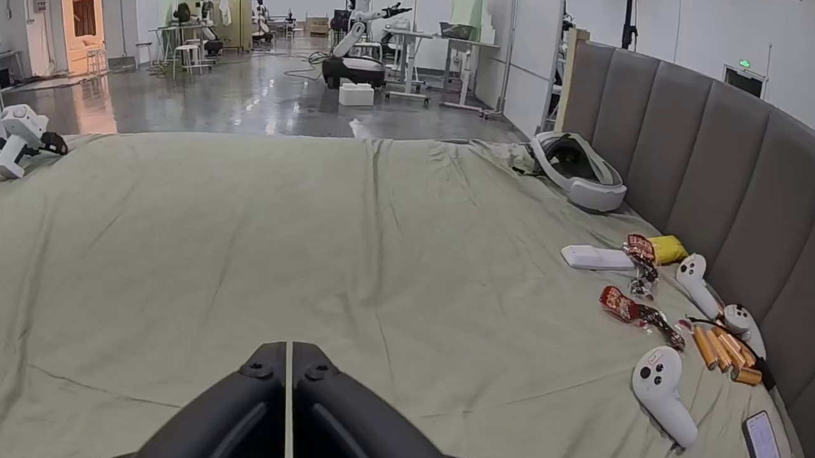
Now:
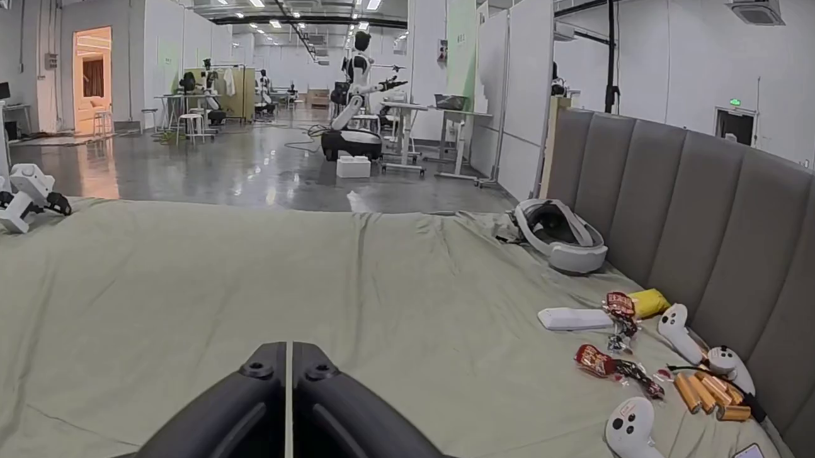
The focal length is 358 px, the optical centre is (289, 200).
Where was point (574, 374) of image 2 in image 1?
[600, 316]
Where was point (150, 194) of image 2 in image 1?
[149, 127]
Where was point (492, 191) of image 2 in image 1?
[498, 123]
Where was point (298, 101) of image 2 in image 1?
[297, 29]
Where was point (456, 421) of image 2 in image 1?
[488, 362]
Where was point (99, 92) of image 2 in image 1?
[91, 31]
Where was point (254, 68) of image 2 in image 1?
out of view
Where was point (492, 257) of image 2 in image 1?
[510, 188]
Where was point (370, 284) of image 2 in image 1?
[388, 213]
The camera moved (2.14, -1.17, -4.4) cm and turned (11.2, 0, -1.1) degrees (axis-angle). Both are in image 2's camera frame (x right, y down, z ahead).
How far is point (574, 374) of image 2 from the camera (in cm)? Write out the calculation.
Match in image 1: (600, 316)
Lens distortion: too large to triangulate
Depth by eye ≈ 35.2 cm
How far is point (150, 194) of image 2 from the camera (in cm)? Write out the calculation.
Match in image 1: (149, 127)
Lens distortion: too large to triangulate
Depth by eye ≈ 308.3 cm
